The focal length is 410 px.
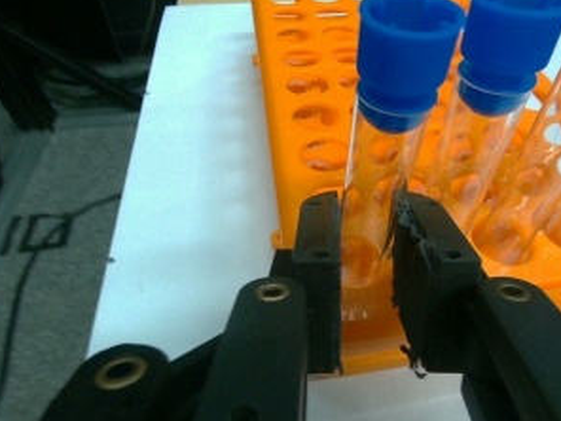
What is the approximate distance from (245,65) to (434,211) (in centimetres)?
22.4

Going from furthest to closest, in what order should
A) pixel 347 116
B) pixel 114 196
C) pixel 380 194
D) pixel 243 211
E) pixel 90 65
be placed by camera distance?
pixel 90 65 > pixel 114 196 > pixel 243 211 > pixel 347 116 > pixel 380 194

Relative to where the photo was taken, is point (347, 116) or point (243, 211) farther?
point (243, 211)

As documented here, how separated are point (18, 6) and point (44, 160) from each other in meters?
0.388

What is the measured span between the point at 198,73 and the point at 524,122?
0.201 metres

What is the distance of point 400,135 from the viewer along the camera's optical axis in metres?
0.068

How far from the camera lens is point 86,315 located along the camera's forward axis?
0.882 m

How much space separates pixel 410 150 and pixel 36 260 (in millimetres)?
1076

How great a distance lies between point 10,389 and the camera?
794 millimetres

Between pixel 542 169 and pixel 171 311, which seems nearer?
pixel 542 169

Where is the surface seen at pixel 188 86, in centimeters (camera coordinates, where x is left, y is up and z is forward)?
(5.6, 7.7, 26.5)

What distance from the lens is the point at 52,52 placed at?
1.182 metres

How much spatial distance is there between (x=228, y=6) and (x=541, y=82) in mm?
258

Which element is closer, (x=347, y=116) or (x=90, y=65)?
(x=347, y=116)

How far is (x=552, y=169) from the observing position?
0.093m

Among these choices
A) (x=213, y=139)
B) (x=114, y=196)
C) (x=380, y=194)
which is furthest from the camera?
(x=114, y=196)

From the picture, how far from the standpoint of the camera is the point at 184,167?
216 millimetres

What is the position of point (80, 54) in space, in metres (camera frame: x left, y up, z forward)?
(0.569, 0.450, 1.260)

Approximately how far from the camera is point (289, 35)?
208 mm

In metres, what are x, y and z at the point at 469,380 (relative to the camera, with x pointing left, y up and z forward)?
(-0.034, -0.031, 0.070)

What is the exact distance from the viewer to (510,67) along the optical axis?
0.066 meters

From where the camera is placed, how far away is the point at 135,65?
53.67 inches

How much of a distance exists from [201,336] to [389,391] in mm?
70
